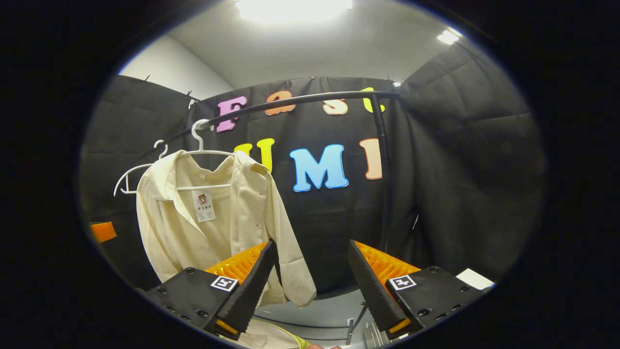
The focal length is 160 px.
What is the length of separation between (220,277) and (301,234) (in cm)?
94.1

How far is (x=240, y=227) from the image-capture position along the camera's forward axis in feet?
1.133

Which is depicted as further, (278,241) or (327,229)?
(327,229)

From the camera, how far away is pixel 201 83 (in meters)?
1.424

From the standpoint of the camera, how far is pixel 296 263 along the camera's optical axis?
44.1 centimetres

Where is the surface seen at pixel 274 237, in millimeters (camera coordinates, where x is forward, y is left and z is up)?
(426, 109, -202)

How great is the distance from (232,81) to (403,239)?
11.420 feet

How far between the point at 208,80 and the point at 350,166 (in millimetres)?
2594

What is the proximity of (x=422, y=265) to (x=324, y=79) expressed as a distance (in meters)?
1.783

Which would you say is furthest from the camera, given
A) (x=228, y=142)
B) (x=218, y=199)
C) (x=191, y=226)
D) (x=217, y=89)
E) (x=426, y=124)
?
(x=217, y=89)

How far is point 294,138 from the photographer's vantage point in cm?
96.8

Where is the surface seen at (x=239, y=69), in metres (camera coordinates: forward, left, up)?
(1.736, 1.196, 2.060)

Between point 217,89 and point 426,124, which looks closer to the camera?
point 426,124

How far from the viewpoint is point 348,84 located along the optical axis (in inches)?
39.09

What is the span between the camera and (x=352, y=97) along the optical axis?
10.24 inches

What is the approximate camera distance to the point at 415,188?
0.889 metres

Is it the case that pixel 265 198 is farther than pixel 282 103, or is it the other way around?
pixel 265 198

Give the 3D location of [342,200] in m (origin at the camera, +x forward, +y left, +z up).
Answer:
(0.943, -0.196, -0.158)

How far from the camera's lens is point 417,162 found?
842mm

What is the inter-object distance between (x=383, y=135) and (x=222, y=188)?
400mm

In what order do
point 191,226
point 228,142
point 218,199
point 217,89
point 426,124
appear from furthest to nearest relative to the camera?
point 217,89
point 228,142
point 426,124
point 218,199
point 191,226

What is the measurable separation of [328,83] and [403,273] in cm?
131.2

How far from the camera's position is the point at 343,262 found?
0.933 metres
